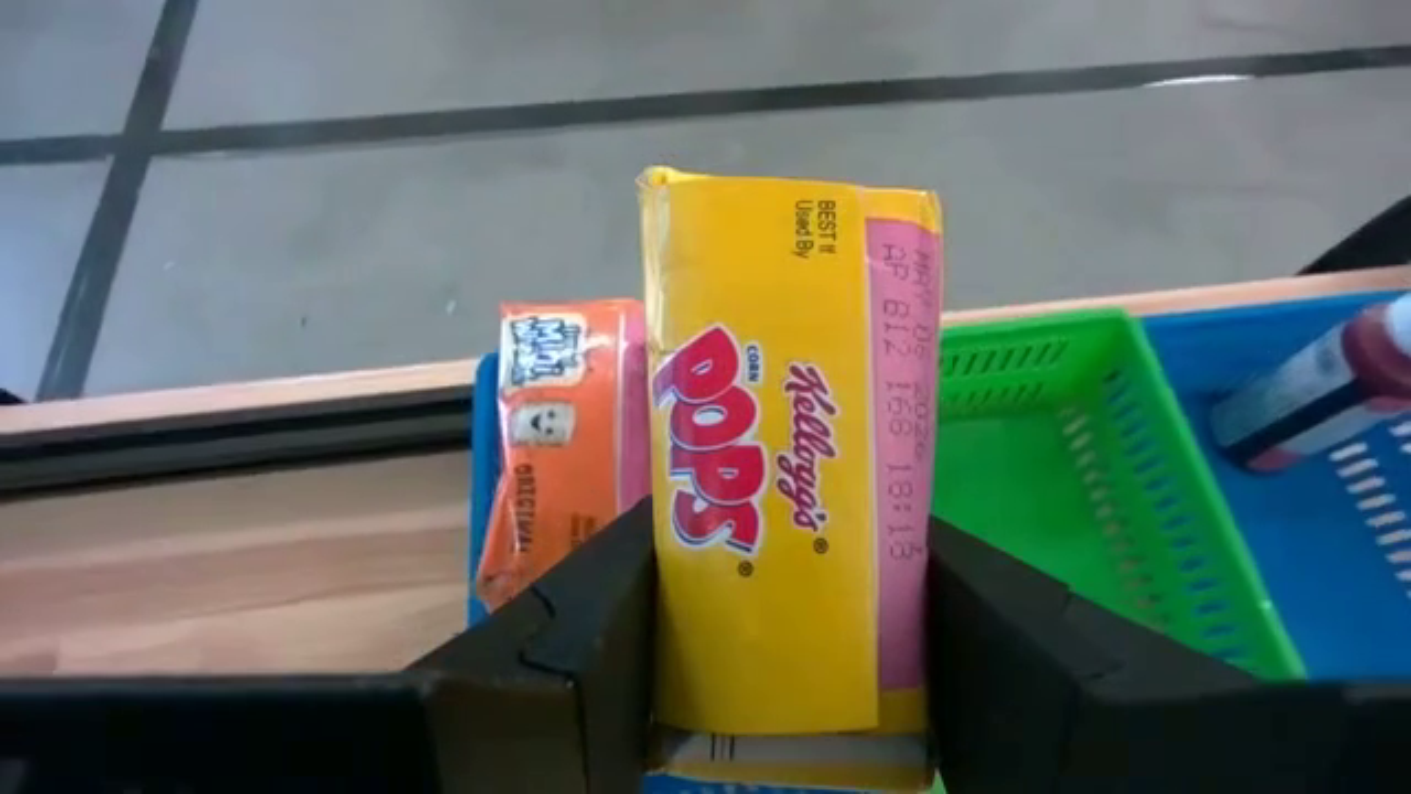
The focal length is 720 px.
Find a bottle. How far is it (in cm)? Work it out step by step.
Position in the image: (1334, 389)
Opposite edges: (1304, 350), (1347, 437)
Apparent size = √((1347 − 1304)² + (437 − 350)²) = 97 px
Real size ≈ 3.3 cm
Distance = focal length × real size / apparent size = 720 × 3.3 / 97 = 24.5 cm
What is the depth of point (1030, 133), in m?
1.55
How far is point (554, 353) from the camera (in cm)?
15.9
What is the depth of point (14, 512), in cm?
26.6
